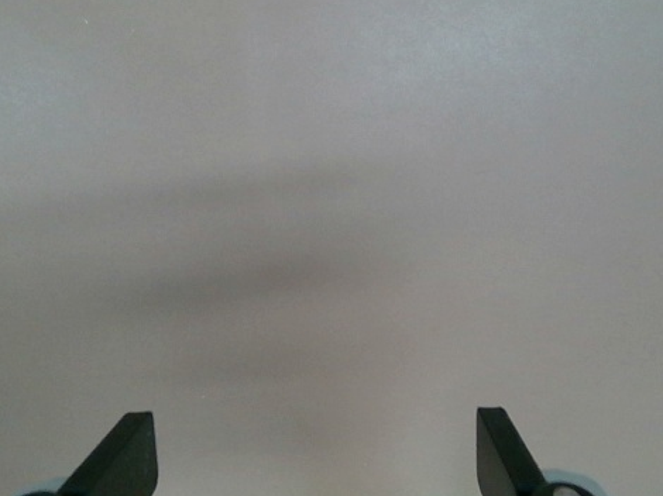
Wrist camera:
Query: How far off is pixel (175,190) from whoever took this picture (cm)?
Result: 60.9 cm
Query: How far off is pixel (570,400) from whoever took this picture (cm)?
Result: 63.7 cm
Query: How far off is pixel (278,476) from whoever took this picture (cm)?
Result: 69.6 cm
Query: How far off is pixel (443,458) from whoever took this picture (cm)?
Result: 67.1 cm
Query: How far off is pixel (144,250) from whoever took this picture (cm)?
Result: 63.1 cm
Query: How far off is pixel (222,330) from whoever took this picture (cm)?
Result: 64.9 cm
